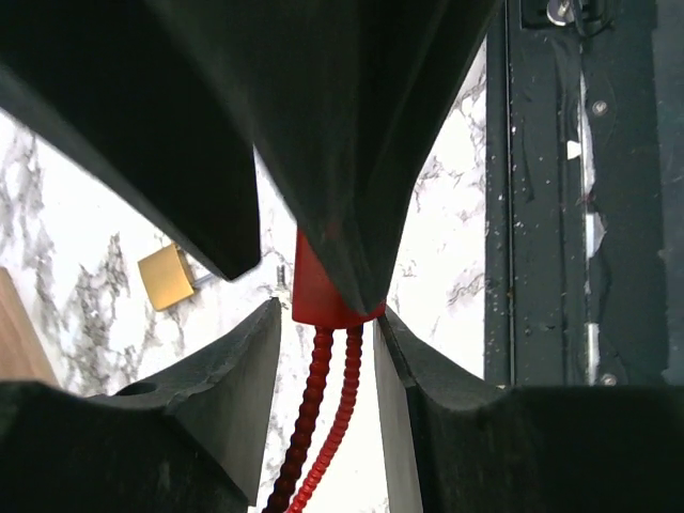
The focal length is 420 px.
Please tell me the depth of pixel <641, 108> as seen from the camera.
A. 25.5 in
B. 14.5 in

B. 14.5 in

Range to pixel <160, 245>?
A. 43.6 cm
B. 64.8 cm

A. 43.6 cm

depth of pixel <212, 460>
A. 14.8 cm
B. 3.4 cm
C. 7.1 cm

C. 7.1 cm

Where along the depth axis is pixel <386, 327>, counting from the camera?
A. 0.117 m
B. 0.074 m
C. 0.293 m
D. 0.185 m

A. 0.117 m

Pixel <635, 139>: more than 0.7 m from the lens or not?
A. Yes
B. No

B. No

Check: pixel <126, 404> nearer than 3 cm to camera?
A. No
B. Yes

A. No

